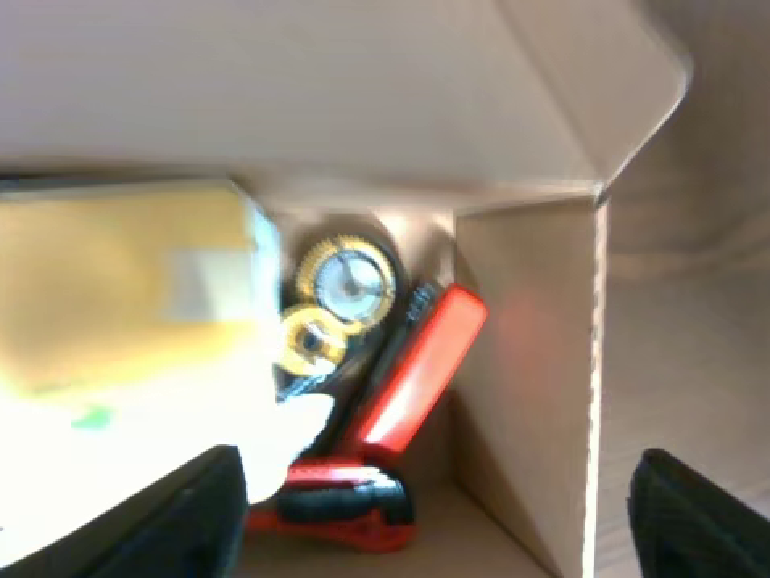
Relative to the jaws and in their own frame, the small brown cardboard box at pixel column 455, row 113 is 1 cm to the right, 5 cm up and 9 cm forward.
